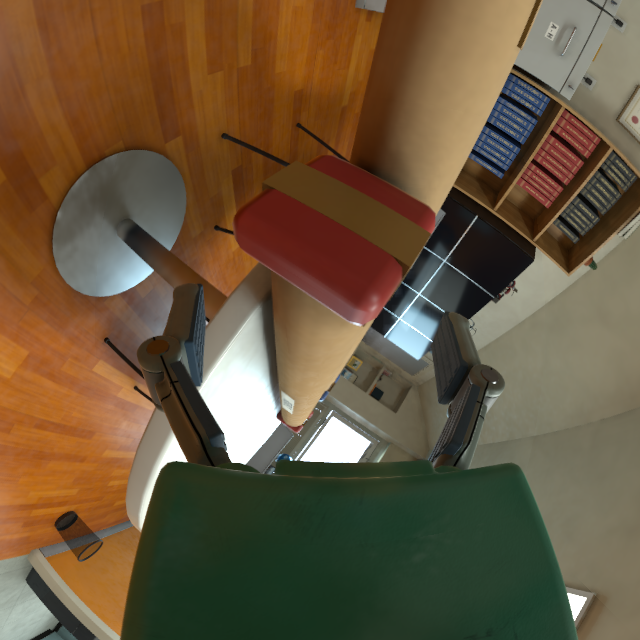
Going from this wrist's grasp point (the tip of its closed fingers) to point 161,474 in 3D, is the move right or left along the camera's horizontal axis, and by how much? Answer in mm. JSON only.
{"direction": "left", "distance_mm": 28}

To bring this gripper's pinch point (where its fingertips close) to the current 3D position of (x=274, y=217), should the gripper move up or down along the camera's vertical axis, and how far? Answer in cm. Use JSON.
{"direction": "up", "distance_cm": 4.0}

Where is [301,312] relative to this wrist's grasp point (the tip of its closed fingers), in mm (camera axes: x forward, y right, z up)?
(13, -12, 4)

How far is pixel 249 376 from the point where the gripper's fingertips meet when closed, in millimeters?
166

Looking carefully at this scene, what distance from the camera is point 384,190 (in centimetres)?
12.1

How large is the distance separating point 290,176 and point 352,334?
0.093 metres

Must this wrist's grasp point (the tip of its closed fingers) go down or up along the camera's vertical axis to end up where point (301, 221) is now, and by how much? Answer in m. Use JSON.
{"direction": "up", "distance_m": 0.039}

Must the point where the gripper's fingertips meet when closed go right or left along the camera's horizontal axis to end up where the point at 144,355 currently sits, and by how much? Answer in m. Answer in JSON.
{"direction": "left", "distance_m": 0.056}

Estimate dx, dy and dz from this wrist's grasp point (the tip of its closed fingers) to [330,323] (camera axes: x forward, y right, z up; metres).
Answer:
(0.016, 0.002, -0.001)

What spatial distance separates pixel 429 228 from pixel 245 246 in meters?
0.081

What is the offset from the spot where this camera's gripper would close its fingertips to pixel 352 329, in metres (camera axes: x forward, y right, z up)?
(0.031, 0.015, -0.004)

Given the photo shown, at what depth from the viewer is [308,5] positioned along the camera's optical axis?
0.608 m

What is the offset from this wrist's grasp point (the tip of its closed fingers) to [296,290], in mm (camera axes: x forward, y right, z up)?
(-2, -13, 14)

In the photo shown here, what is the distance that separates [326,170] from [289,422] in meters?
0.574

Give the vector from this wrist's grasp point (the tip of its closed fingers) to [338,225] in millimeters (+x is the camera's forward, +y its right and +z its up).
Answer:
(-21, 4, 37)

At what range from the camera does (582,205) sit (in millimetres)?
1046

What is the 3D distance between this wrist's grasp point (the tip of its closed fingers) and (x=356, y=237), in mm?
41

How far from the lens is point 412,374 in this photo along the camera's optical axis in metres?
4.262

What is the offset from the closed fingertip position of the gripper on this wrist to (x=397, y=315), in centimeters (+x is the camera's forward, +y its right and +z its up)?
(271.0, 78.4, 4.6)

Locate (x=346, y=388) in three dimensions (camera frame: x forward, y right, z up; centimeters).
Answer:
(435.5, 41.2, -106.4)
